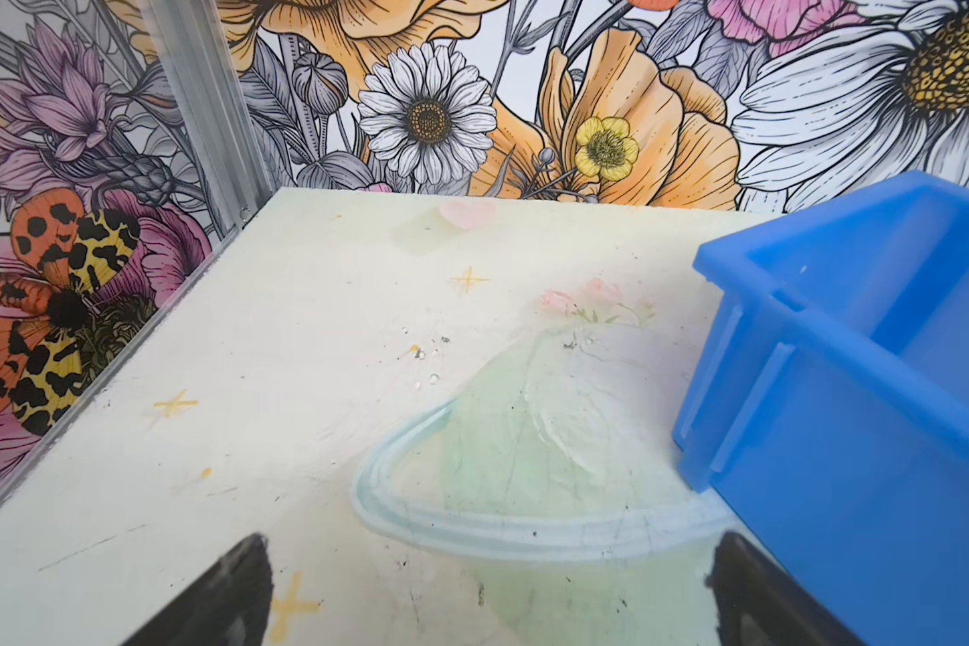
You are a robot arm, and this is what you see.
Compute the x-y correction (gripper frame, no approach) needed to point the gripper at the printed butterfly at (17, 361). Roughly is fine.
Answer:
0.29 m left, then 0.06 m down
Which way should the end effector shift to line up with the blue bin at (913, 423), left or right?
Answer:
Right
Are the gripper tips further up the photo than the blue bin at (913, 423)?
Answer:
No
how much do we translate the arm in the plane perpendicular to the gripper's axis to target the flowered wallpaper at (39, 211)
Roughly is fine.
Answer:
0.28 m left, then 0.01 m up
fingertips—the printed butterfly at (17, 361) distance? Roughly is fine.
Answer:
0.35 m
